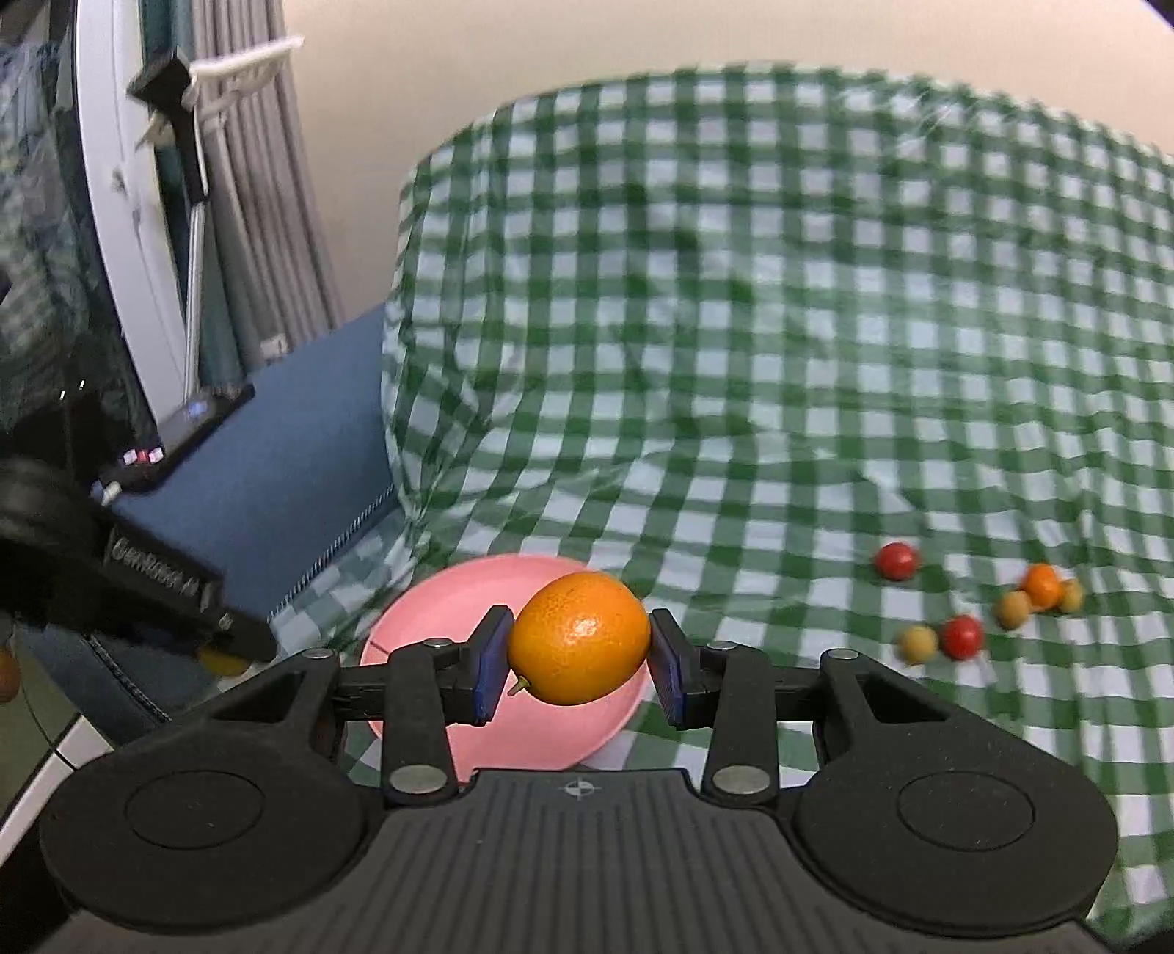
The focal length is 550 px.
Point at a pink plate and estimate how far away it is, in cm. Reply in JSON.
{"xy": [532, 733], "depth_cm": 31.6}
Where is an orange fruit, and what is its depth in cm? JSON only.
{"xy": [580, 637], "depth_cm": 12.2}
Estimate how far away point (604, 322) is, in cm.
62.2
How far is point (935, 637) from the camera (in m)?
0.329
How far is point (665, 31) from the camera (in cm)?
57.1
